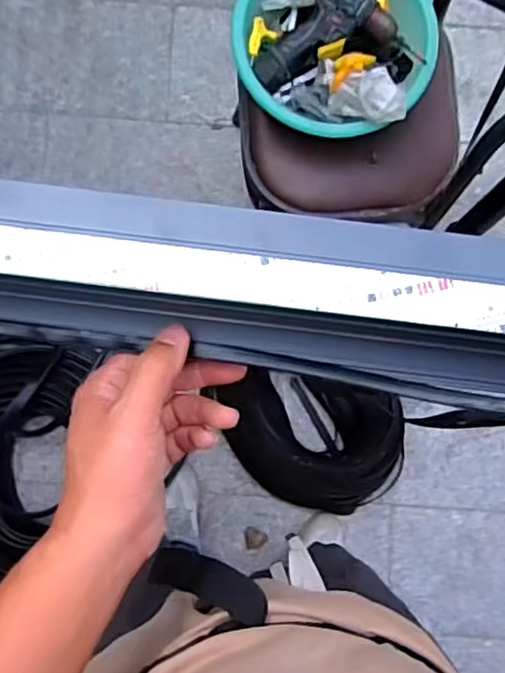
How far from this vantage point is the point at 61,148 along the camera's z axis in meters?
1.542

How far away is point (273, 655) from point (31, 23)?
64.98 inches

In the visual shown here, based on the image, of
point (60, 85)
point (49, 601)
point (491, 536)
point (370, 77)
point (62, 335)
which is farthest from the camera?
point (60, 85)

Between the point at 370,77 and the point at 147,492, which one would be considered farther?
the point at 370,77

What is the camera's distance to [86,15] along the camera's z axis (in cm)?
161.0

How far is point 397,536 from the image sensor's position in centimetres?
139.9

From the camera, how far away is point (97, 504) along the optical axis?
0.344 m

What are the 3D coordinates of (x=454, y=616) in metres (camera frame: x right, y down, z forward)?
(0.453, 0.628, 1.358)

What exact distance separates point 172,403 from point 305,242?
0.497 ft

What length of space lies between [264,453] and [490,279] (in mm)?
1037

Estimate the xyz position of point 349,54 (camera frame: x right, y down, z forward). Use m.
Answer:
(0.143, -0.410, 0.975)

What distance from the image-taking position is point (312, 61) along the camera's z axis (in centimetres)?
104.1

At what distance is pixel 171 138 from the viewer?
1.553 meters

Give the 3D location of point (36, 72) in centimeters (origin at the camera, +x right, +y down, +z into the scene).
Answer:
(-50.9, -61.9, 157.2)

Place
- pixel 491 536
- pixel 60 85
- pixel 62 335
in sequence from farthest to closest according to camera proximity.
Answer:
pixel 60 85 > pixel 491 536 > pixel 62 335

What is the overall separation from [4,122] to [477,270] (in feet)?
4.859

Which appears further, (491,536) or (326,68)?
(491,536)

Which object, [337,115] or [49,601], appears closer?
[49,601]

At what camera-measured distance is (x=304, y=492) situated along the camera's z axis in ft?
4.427

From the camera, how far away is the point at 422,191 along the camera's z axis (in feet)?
3.587

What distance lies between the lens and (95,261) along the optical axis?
34.1 centimetres

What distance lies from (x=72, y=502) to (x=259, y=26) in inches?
35.48

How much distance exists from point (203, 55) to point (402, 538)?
4.043ft
